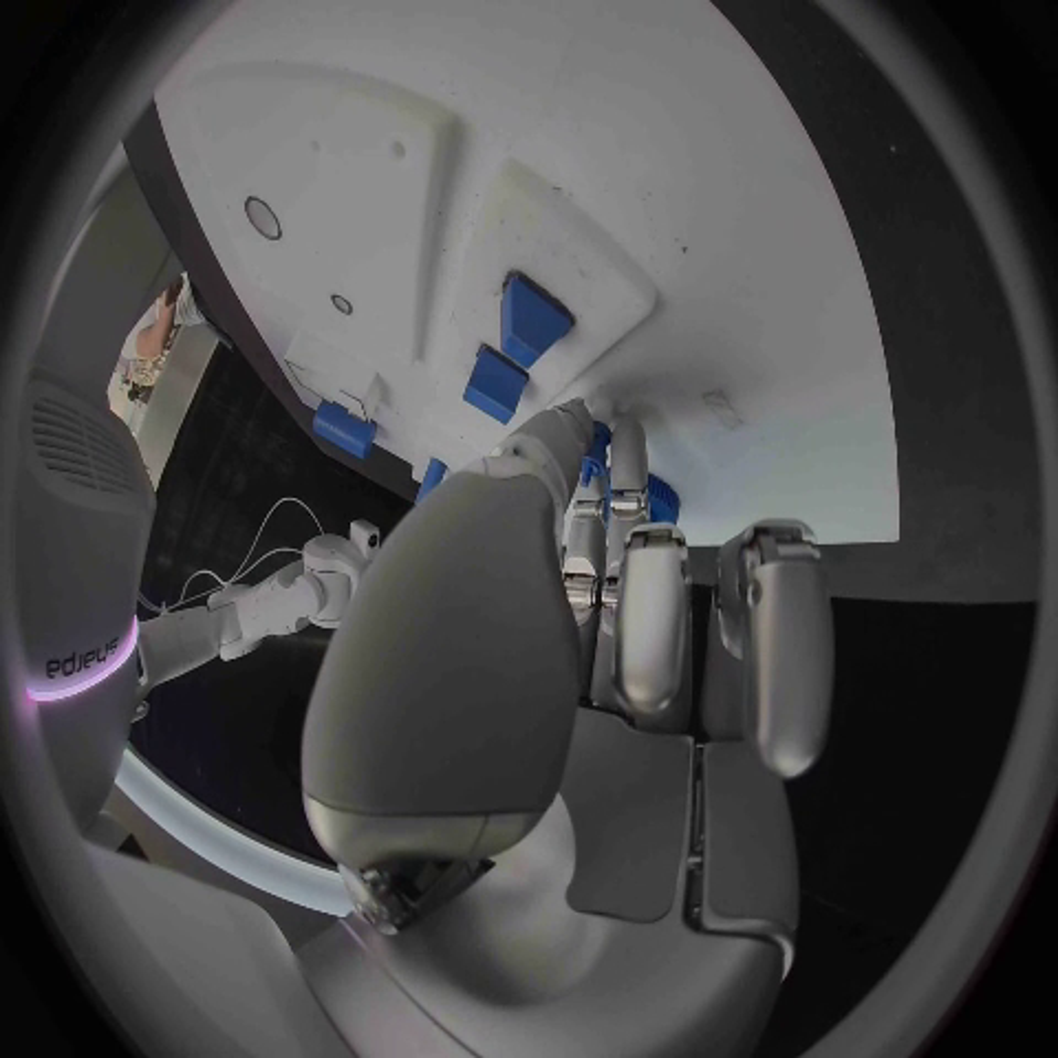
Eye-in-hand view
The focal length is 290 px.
Operator: the small blue block at (530, 320) how wide
Measure in centimetres. Digits only.
Robot: 1.9
